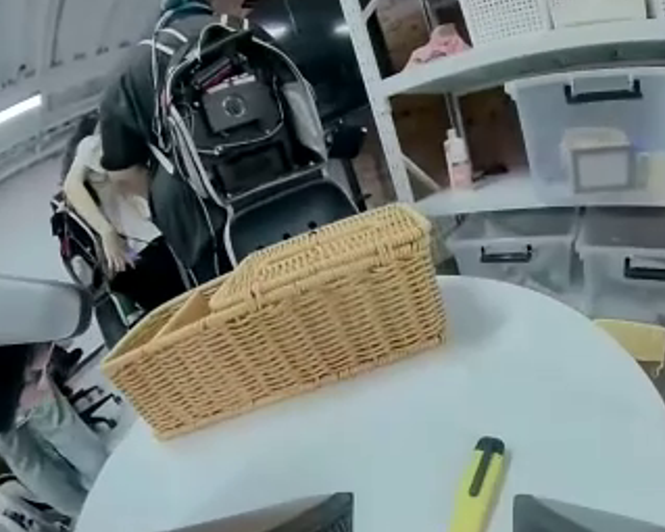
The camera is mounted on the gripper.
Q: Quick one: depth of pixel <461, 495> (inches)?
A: 4.4 in.
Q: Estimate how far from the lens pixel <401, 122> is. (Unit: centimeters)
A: 164.9 cm.
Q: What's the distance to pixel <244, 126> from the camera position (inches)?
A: 32.2 in.
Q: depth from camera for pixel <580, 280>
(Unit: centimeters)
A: 79.4 cm.
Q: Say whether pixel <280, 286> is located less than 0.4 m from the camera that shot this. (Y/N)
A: Y.
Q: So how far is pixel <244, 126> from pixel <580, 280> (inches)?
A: 40.8 in.
